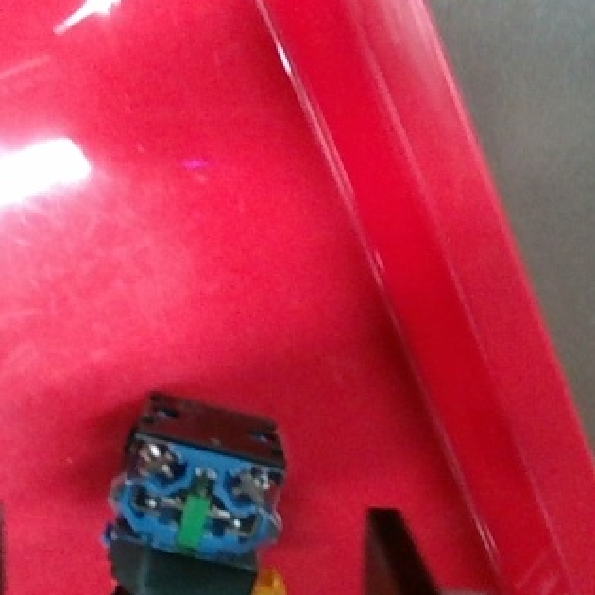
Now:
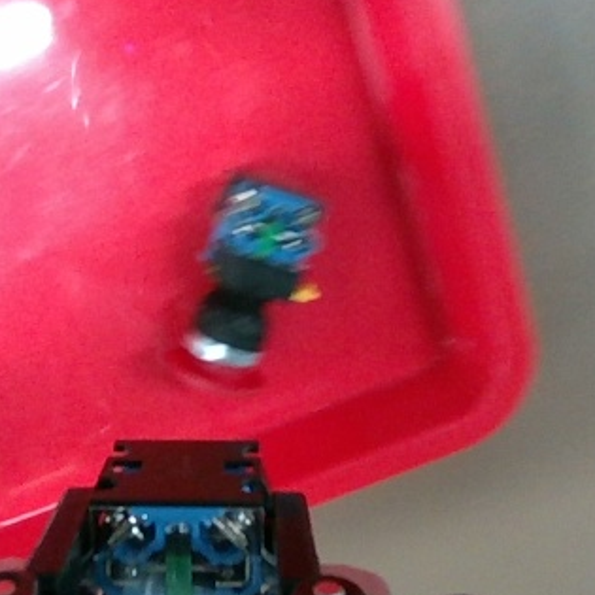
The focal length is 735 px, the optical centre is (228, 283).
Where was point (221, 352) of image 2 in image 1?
out of view
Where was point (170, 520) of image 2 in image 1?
moved
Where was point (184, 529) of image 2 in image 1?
moved
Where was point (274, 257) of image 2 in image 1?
[200, 550]
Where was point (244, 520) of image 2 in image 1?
moved
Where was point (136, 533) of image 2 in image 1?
moved
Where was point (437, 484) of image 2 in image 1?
out of view
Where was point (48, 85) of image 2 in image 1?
out of view
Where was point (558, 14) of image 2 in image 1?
out of view
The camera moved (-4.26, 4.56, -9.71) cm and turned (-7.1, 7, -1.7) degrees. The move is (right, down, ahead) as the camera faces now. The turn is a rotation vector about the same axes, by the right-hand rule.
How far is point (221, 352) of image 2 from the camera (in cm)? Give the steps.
Same point in image 1: out of view, so can't triangulate
Depth ≈ 26.3 cm
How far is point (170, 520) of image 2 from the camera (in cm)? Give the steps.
Same point in image 1: it moved, so can't triangulate
Depth ≈ 13.6 cm
